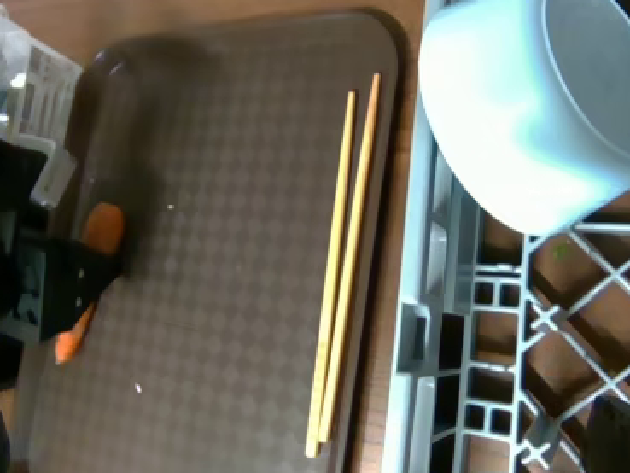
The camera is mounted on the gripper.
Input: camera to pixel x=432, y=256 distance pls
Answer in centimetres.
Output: The range from the camera to pixel x=432, y=256 is 25.6 cm.
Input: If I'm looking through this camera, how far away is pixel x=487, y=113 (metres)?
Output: From the viewpoint of this photo, pixel x=487, y=113 is 0.215 m away.
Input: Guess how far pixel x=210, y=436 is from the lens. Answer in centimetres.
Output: The camera is separated from pixel x=210, y=436 by 38.3 cm.
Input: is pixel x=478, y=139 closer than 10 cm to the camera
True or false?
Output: False
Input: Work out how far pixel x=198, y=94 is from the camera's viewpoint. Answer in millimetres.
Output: Pixel x=198, y=94 sits 441 mm from the camera.
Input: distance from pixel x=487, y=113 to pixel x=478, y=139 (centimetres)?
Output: Going straight from pixel x=487, y=113 to pixel x=478, y=139 covers 1.0 cm.
